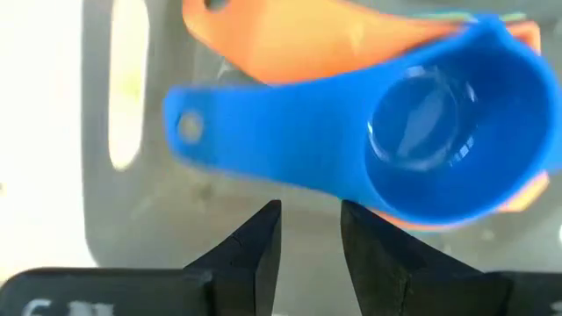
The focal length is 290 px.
distance from the orange cup at (290, 39) to pixel (473, 70) is roughly 0.070 m
Of the blue cup at (385, 150) and the orange cup at (290, 39), the one with the larger depth is the blue cup.
Pixel (327, 219) is at a depth of 0.178 m.
Along the camera's viewing axis, pixel (301, 205) is 0.175 m out.
Looking through the camera, pixel (498, 104) is about 0.106 m away.
Between pixel (473, 70) and pixel (138, 89), the nearer to the camera turns out to be pixel (473, 70).
The range from the camera to pixel (49, 114) is 0.157 m.
